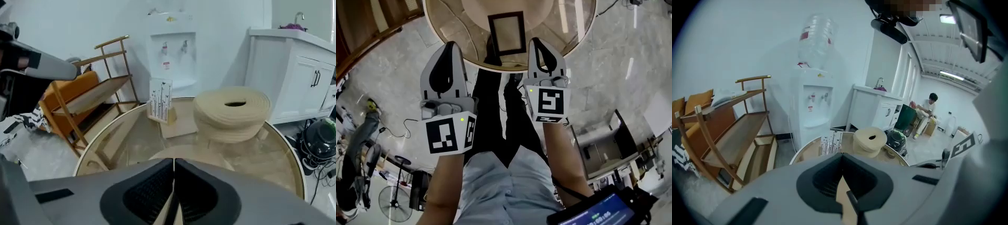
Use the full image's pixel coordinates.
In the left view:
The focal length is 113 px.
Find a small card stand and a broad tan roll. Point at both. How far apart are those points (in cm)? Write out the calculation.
Small card stand: pixel (160, 101), depth ≈ 36.4 cm
Broad tan roll: pixel (233, 111), depth ≈ 24.4 cm
Gap across the image ≈ 18.5 cm
Depth gap = 36.4 - 24.4 = 12.0 cm
Distance = √(gap across the image² + depth gap²) = √(18.5² + 12.0²) = 22.1 cm
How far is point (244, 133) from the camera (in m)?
0.26
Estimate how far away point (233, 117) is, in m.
0.23
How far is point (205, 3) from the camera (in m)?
0.71
